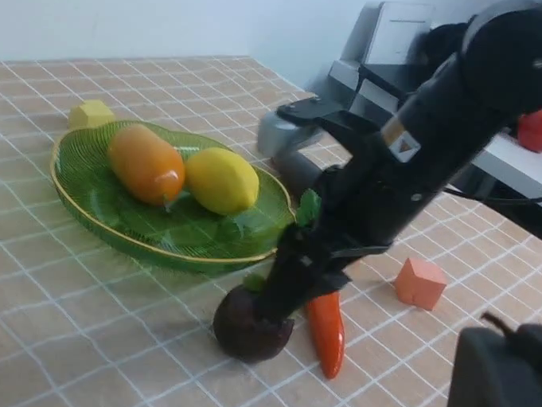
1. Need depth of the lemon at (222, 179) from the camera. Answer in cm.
70 cm
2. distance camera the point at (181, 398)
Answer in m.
0.54 m
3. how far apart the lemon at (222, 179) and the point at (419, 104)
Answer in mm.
298 mm
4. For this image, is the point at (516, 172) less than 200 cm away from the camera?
yes
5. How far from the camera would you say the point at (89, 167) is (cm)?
72 cm
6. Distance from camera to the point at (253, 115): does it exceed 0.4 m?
yes
